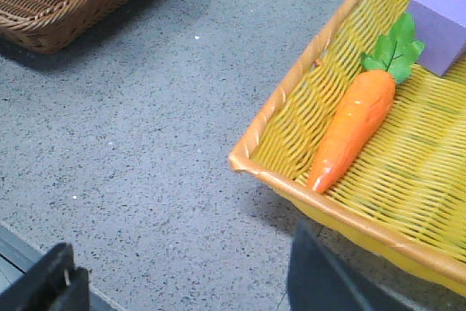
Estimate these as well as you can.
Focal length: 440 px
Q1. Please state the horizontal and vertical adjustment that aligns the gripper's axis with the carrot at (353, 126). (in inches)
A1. The alignment correction needed for the carrot at (353, 126) in gripper coordinates is 5.4 in to the right and 1.4 in down.

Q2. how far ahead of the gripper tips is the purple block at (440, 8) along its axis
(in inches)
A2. Looks like 12.4 in.

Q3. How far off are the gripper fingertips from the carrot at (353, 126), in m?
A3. approx 0.278 m

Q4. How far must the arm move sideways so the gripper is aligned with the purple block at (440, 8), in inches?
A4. Roughly 8.9 in to the right for the purple block at (440, 8).

